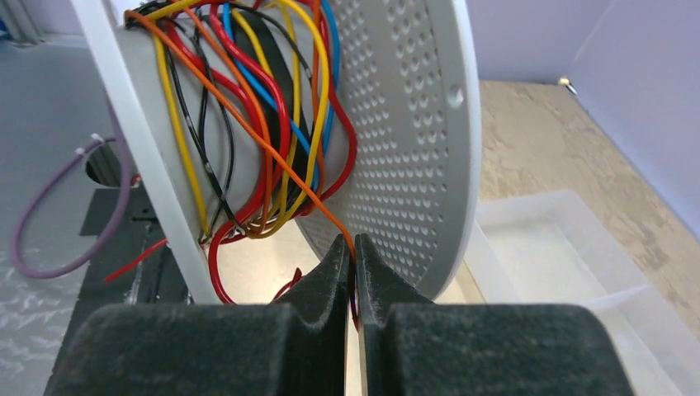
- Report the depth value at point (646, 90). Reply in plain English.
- The camera is separated from point (646, 90) by 64.5 centimetres.
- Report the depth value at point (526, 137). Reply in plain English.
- The camera is separated from point (526, 137) by 63.5 centimetres.
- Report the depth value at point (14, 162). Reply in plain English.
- The camera is separated from point (14, 162) by 42.0 centimetres.
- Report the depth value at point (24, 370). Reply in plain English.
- The camera is separated from point (24, 370) by 29.7 centimetres.
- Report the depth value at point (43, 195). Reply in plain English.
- The camera is separated from point (43, 195) by 39.9 centimetres.
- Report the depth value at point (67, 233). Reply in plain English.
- The camera is separated from point (67, 233) by 37.8 centimetres.
